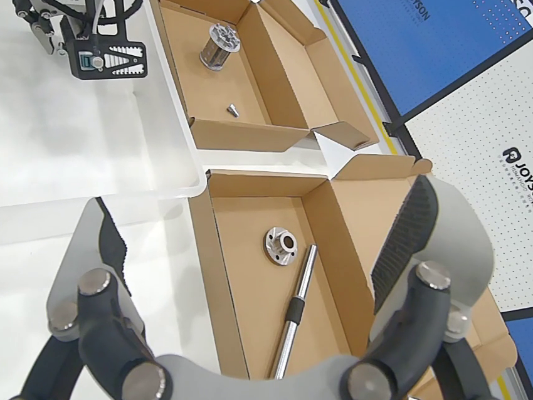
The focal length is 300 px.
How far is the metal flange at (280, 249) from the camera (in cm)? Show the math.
Actual size ~ 5.0 cm
Edge pixels: (280, 227), (280, 265)
Apparent size = 265 - 227 = 38 px
Distance = focal length * actual size / apparent size = 300 * 5.0 / 38 = 39.5 cm
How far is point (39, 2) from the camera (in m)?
0.298
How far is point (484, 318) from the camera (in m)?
0.455
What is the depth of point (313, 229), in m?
0.467
